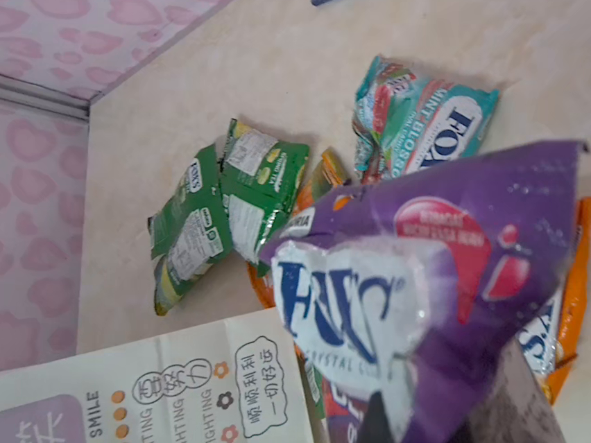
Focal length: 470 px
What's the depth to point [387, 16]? Approx. 46 cm
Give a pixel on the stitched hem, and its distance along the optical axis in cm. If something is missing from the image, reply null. null
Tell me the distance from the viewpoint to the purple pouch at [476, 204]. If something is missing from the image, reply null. Approx. 7 cm
